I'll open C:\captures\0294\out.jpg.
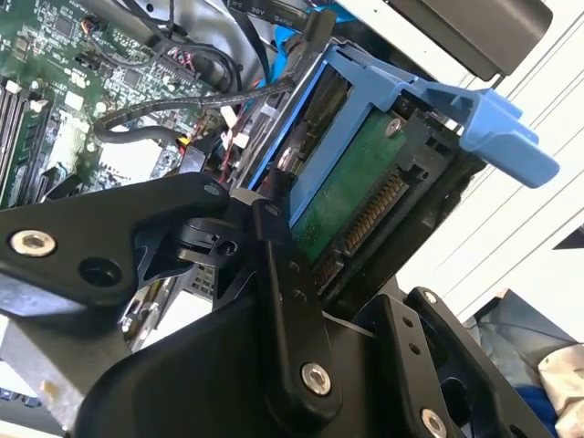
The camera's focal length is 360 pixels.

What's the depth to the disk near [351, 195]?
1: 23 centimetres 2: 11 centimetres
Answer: 2
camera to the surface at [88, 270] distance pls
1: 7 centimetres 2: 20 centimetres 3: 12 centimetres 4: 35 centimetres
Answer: 1
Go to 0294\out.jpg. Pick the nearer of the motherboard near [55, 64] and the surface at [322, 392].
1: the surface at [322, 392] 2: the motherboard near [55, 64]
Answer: 1
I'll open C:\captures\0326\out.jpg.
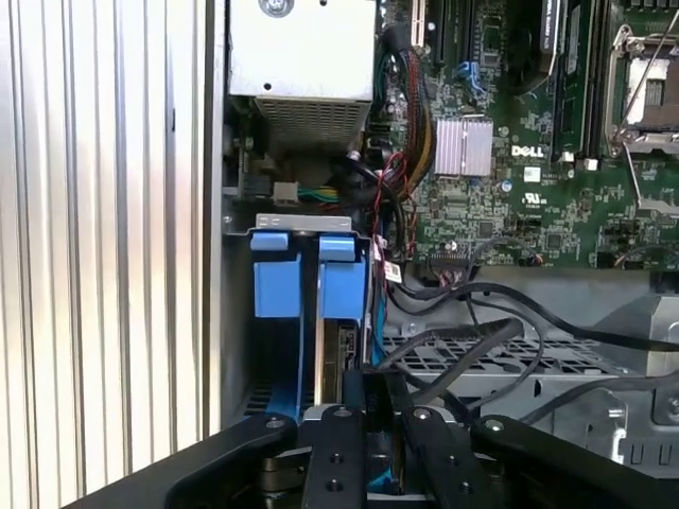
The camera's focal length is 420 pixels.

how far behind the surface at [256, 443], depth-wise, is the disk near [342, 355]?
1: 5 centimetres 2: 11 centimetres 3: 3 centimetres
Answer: 2
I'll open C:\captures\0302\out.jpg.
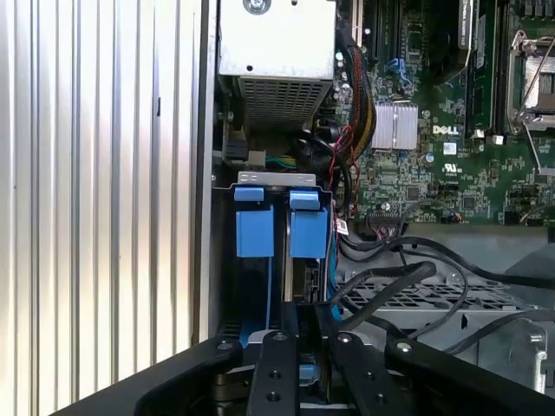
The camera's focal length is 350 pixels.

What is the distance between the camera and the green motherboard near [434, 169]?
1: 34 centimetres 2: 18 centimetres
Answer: 1
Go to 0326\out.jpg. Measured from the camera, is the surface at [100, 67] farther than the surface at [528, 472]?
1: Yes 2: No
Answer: 1
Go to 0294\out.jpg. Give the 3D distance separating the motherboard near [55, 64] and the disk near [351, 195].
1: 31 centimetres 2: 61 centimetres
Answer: 1
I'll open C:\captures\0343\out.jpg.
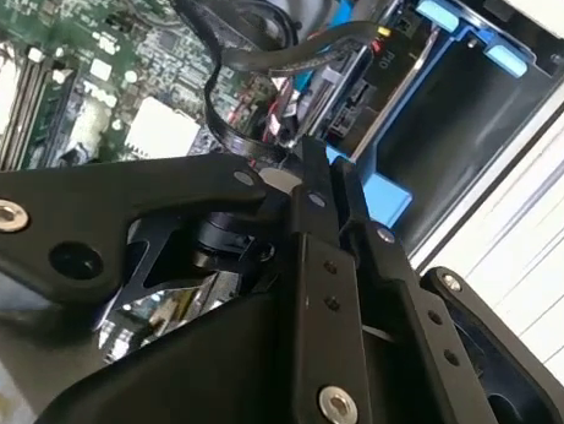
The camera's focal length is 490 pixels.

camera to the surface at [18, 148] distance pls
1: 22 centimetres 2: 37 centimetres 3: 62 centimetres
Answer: 2
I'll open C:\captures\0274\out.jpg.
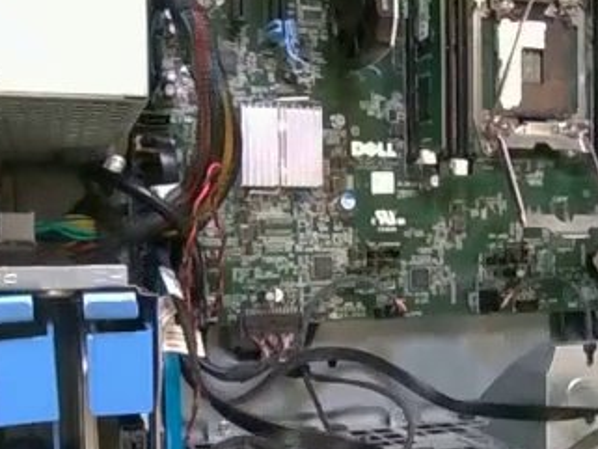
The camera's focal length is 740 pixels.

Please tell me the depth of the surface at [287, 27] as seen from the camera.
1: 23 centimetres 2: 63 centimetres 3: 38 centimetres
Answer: 3
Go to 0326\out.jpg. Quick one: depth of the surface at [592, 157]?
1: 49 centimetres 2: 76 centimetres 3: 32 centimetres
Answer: 3
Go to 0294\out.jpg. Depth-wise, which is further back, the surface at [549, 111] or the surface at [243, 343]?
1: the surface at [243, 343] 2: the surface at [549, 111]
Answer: 2
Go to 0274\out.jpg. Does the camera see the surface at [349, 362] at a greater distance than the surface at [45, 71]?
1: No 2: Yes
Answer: 2
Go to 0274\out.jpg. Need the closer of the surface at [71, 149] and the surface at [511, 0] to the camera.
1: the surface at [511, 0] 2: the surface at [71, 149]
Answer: 2
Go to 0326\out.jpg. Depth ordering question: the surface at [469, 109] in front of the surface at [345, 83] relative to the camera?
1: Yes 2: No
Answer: 2
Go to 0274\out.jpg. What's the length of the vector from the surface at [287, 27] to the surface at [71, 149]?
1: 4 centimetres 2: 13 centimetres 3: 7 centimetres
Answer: 2
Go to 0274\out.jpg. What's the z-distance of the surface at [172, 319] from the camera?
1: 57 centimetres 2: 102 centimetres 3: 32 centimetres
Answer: 3
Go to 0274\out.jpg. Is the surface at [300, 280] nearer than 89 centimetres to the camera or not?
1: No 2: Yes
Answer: 2
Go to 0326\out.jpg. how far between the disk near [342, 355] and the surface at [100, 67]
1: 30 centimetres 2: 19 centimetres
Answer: 1
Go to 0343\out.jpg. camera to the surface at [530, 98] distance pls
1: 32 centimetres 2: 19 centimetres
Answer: 2
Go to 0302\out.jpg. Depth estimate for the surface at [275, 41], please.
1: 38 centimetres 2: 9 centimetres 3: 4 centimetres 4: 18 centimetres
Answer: 4
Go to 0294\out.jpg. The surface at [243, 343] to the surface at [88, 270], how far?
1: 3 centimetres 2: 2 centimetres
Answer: 1
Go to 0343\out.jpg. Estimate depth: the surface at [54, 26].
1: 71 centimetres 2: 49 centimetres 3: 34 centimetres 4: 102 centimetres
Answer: 3
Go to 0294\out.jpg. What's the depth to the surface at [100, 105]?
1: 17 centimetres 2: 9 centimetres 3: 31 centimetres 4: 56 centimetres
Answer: 3
